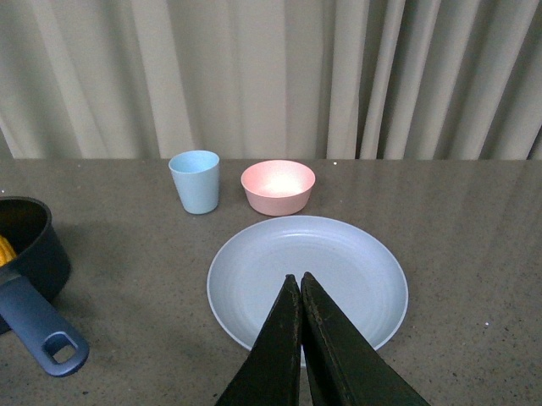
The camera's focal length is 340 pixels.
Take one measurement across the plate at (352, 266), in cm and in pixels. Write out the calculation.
Real size ~ 22.5 cm
Edges: (207, 283), (406, 282)
Size in the image = sqrt((406 - 207)**2 + (283 - 282)**2) = 199 px
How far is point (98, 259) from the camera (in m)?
0.46
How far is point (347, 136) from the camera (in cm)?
67.8
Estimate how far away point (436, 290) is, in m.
0.41
